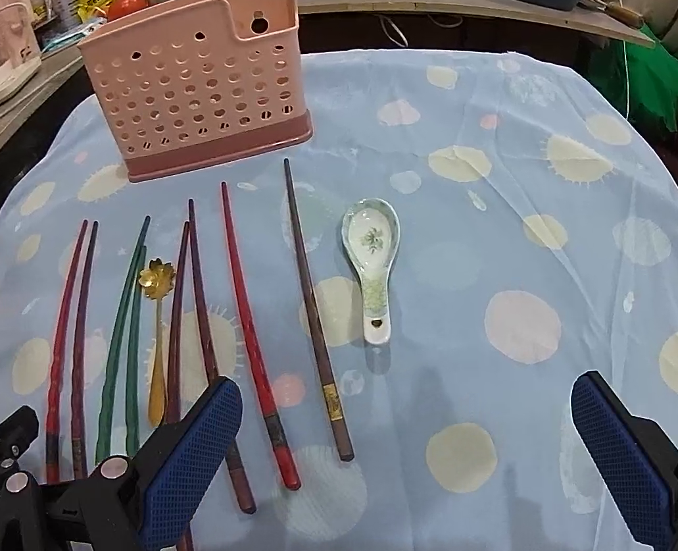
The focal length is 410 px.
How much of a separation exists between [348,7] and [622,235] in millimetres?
588

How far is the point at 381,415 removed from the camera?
0.20m

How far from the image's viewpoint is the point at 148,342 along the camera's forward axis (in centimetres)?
23.9

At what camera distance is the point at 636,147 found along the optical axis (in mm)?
304

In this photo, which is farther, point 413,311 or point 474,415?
point 413,311

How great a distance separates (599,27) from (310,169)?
0.67 metres

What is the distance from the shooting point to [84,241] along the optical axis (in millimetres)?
306

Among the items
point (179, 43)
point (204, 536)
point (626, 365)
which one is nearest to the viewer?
point (204, 536)

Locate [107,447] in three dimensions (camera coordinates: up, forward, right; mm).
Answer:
(-98, 194, -138)

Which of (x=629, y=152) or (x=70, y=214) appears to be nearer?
(x=629, y=152)

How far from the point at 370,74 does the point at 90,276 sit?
0.34 meters

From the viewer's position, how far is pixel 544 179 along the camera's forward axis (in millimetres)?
287

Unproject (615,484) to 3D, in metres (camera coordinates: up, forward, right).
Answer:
(-0.051, 0.070, 0.062)

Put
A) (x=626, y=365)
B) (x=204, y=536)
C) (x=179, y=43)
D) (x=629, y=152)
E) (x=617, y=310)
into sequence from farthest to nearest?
1. (x=629, y=152)
2. (x=179, y=43)
3. (x=617, y=310)
4. (x=626, y=365)
5. (x=204, y=536)

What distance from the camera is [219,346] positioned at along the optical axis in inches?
9.12

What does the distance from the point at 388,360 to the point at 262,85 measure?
0.24 m

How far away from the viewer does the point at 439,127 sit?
1.129ft

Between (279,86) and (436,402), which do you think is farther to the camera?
(279,86)

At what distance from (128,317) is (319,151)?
0.669 ft

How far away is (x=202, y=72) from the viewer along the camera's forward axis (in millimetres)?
283

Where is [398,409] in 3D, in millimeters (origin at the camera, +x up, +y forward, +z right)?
(-68, 196, 28)

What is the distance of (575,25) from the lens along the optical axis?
554mm

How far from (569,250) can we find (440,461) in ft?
0.54
